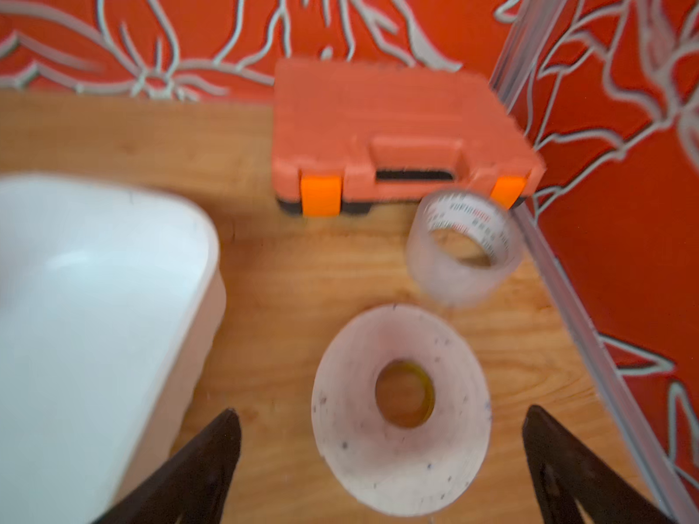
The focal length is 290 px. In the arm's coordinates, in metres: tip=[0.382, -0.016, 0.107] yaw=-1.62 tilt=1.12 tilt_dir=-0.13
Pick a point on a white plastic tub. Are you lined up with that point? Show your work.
White plastic tub: pixel (99, 295)
Going straight down, the gripper lands at: (354, 457)
Error right in the image ≈ -0.185 m
Error up in the image ≈ 0.085 m
Image right, in the arm's axes = (cos(yaw), sin(yaw)) = (cos(-1.62), sin(-1.62)) = (-0.049, -0.999)
Image up, in the arm's axes = (-sin(yaw), cos(yaw)) = (0.999, -0.049)
Move = error right * image right + error up * image up = -0.185 * (-0.049, -0.999) + 0.085 * (0.999, -0.049) = (0.094, 0.181) m
New position = tip + move = (0.382, -0.016) + (0.094, 0.181) = (0.476, 0.165) m
Length of the move = sqrt(0.094^2 + 0.181^2) = 0.204 m
Lined up (within 0.02 m)? 0.204 >= 0.02, so no
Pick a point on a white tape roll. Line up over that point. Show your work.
White tape roll: pixel (405, 470)
Going straight down, the gripper lands at: (354, 457)
Error right in the image ≈ 0.033 m
Error up in the image ≈ -0.005 m
Image right, in the arm's axes = (cos(yaw), sin(yaw)) = (cos(-1.62), sin(-1.62)) = (-0.049, -0.999)
Image up, in the arm's axes = (-sin(yaw), cos(yaw)) = (0.999, -0.049)
Move = error right * image right + error up * image up = 0.033 * (-0.049, -0.999) + (-0.005) * (0.999, -0.049) = (-0.007, -0.033) m
New position = tip + move = (0.382, -0.016) + (-0.007, -0.033) = (0.375, -0.049) m
Length of the move = sqrt((-0.007)^2 + (-0.033)^2) = 0.034 m
Lined up before the move (within 0.02 m)? 0.034 >= 0.02, so no
